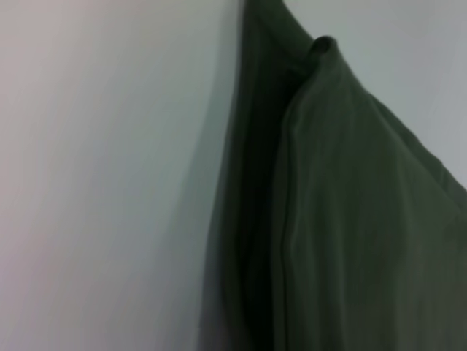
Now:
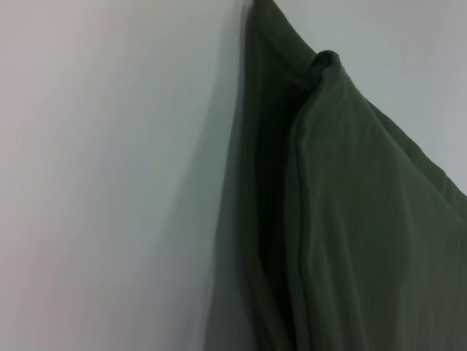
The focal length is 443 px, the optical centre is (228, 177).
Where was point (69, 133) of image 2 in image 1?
[64, 117]
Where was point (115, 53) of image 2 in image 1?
[110, 36]
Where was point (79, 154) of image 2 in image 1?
[74, 139]
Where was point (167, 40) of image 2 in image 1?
[162, 25]
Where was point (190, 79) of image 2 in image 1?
[186, 65]
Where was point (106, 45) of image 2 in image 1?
[101, 29]
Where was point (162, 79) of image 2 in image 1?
[157, 64]
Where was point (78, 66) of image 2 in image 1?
[72, 49]
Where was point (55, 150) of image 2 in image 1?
[49, 134]
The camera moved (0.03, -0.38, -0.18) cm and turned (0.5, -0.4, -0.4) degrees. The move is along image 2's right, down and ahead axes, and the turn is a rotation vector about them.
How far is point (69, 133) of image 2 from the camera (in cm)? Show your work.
In image 1: (64, 117)
Lens distortion: small
With the camera's turn undone = (64, 117) rotated by (-0.5, 0.4, 0.4) degrees = (68, 120)
Parallax in y = 120 - 133 = -13 px
Pixels from centre = 120 - 177 = -57 px
Depth = (focal length * move down - pixels from centre * move ahead) / parallax = (443 * (-0.38) - (-57) * (-0.18)) / (-13) = (-168.34 - 10.26) / (-13) = -178.6 / (-13) = 13.7 cm
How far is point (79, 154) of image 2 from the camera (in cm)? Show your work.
In image 1: (74, 139)
Lens distortion: small
With the camera's turn undone = (74, 139) rotated by (-0.5, 0.4, 0.4) degrees = (78, 142)
Parallax in y = 142 - 154 = -12 px
Pixels from centre = 142 - 177 = -35 px
Depth = (focal length * move down - pixels from centre * move ahead) / parallax = (443 * (-0.38) - (-35) * (-0.18)) / (-12) = (-168.34 - 6.3) / (-12) = -174.64 / (-12) = 14.6 cm
